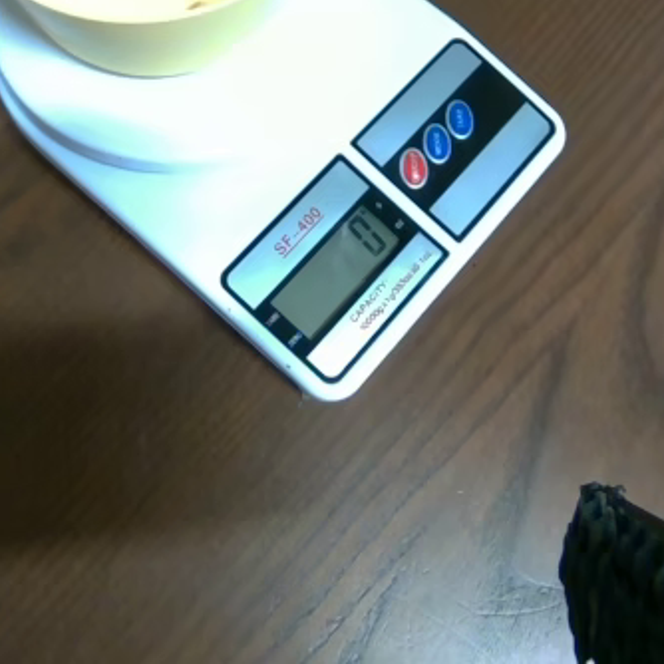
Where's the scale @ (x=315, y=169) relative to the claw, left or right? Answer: right
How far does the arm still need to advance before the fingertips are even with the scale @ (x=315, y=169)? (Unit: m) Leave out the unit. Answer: 0.166
